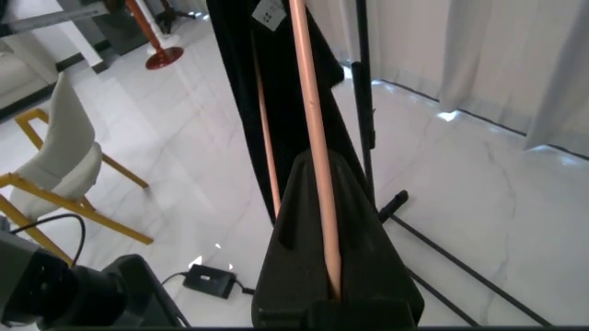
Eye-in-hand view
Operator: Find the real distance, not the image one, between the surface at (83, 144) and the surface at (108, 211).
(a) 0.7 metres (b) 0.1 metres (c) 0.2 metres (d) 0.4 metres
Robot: (a)
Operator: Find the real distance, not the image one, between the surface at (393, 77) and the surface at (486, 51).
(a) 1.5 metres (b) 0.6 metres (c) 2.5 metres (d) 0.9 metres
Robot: (b)
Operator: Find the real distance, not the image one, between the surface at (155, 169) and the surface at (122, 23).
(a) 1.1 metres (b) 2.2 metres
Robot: (b)
